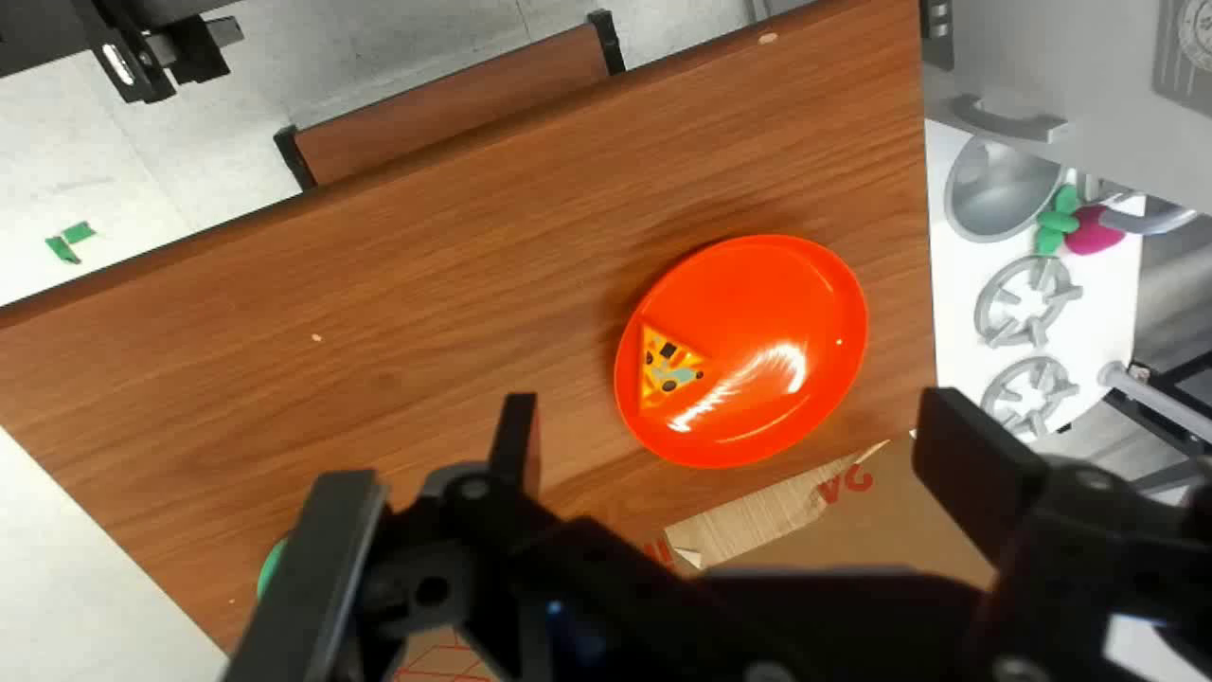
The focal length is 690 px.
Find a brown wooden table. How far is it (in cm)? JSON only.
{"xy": [426, 284], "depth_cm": 42.9}
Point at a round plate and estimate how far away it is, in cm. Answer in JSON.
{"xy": [757, 293], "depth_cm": 48.6}
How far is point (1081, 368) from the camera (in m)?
1.07
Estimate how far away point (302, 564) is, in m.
0.10
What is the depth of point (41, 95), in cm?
95.9
